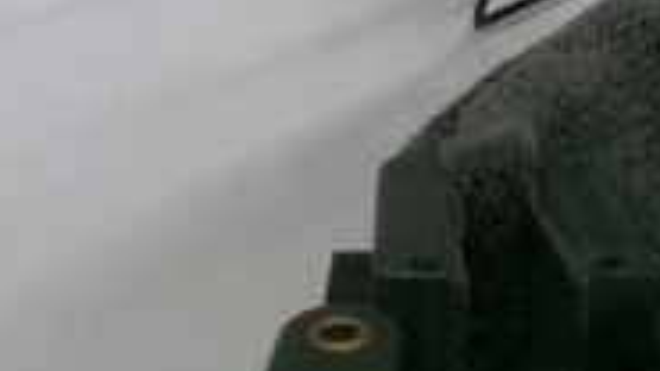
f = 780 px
Q: is pixel <608, 101> more distant from the lens than pixel <87, 87>
[a] Yes [b] No
A: [b] No
Q: What's the distance from my viewpoint to pixel <69, 115>?
[a] 25.9 cm [b] 17.7 cm
A: [a] 25.9 cm
Q: What distance is pixel <240, 112> from the camera at?
[a] 26.9 cm [b] 3.0 cm [c] 13.0 cm [d] 6.3 cm
A: [a] 26.9 cm
Q: Work out whether pixel <447, 76> or pixel <312, 219> is the more distant one.
[a] pixel <447, 76> [b] pixel <312, 219>
A: [a] pixel <447, 76>
Q: Depth to pixel <408, 58>, please.
[a] 29.9 cm [b] 16.4 cm [c] 99.2 cm [d] 54.5 cm
A: [a] 29.9 cm
Q: How much distance lies between pixel <240, 112> and pixel <447, 76>, point to point?
[a] 17.5 cm [b] 8.1 cm
A: [b] 8.1 cm
